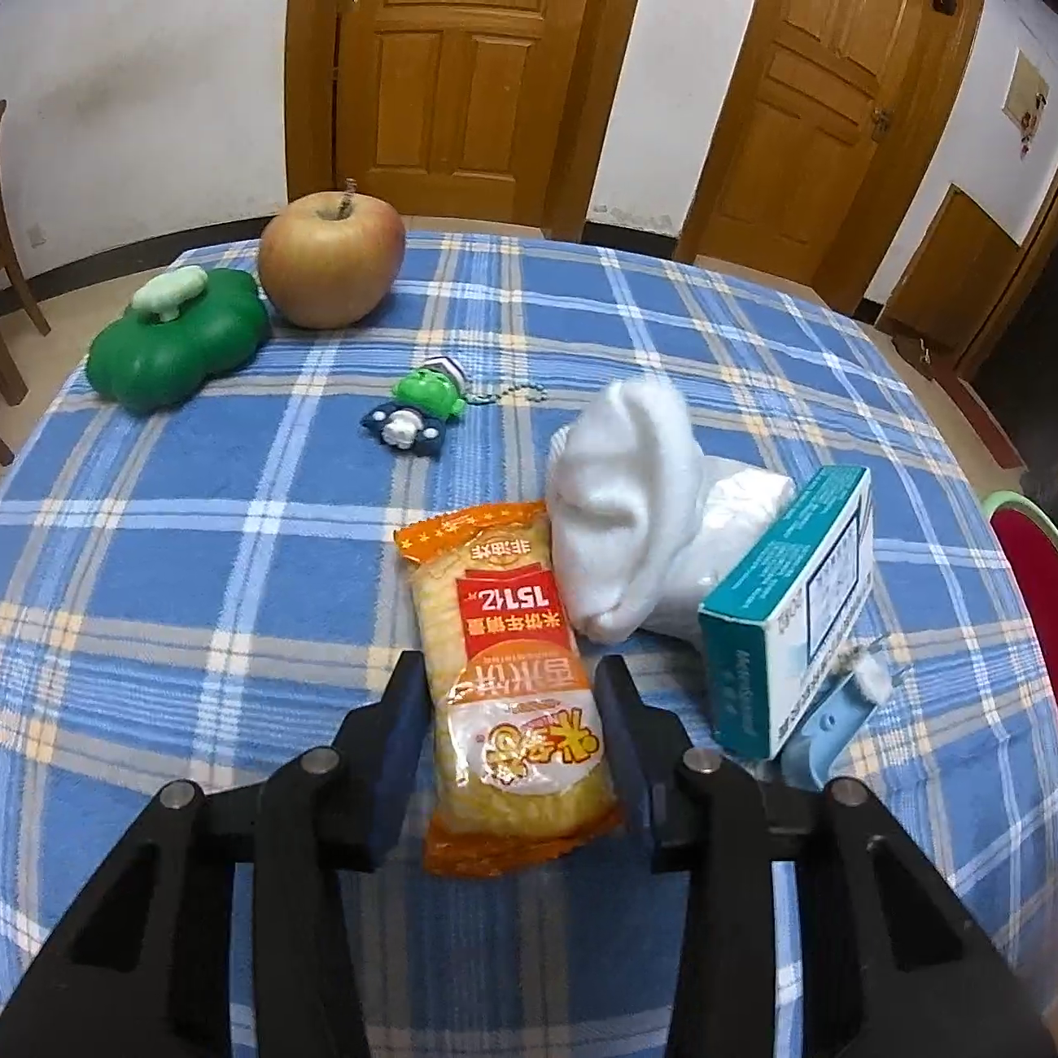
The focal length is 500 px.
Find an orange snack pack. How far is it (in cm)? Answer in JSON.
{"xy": [513, 684], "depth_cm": 10.7}
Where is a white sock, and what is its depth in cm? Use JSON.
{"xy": [631, 530], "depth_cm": 10.6}
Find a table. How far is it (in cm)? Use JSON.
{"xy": [159, 570], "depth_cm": 13.1}
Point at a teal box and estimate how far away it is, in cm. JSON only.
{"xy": [793, 611], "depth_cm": 10.4}
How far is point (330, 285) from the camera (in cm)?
18.1
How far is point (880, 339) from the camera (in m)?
1.729
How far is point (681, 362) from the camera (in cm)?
23.2
